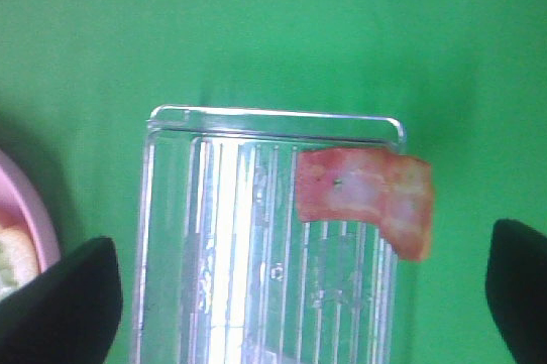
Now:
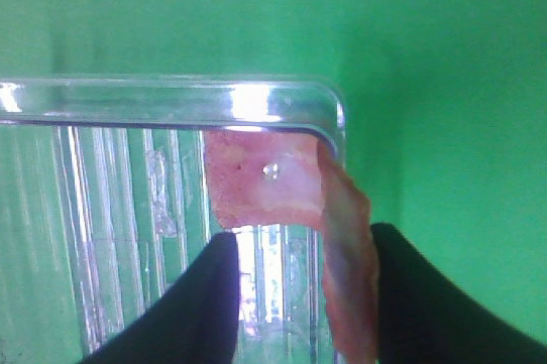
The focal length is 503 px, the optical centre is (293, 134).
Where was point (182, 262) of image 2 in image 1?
[268, 247]
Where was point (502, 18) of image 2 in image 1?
[486, 98]
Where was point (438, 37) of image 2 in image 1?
[448, 106]
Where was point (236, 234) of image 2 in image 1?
[308, 229]
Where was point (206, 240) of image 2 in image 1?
[287, 231]
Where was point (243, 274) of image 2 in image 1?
[309, 258]
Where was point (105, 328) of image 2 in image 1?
[201, 294]
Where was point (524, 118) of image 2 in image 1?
[499, 158]
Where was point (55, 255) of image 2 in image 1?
[174, 239]
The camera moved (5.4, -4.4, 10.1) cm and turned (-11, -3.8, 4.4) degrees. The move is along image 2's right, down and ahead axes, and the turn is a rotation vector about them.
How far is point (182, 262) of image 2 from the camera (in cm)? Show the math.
Same point in image 1: (268, 247)
Lens distortion: small
Without the rotation = (268, 247) rotated by (11, 3.8, -4.4) degrees = (307, 149)
Parallax in x = 307 - 182 = 125 px
Pixels from centre = 307 - 293 = 14 px
Depth = (focal length × move right - pixels from centre × move ahead) / parallax = (503 × 5.4 - 14 × 10.1) / 125 = (2716.2 - 141.4) / 125 = 2574.8 / 125 = 20.6 cm
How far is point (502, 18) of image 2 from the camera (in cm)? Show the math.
Same point in image 1: (486, 98)
Lens distortion: small
Without the rotation = (486, 98) rotated by (11, 3.8, -4.4) degrees = (526, -21)
Parallax in y = -21 - 18 = -39 px
Pixels from centre = -21 - 134 = -155 px
Depth = (focal length × move down - pixels from centre × move ahead) / parallax = (503 × (-4.4) - (-155) × 10.1) / (-39) = (-2213.2 - (-1565.5)) / (-39) = -647.7 / (-39) = 16.6 cm
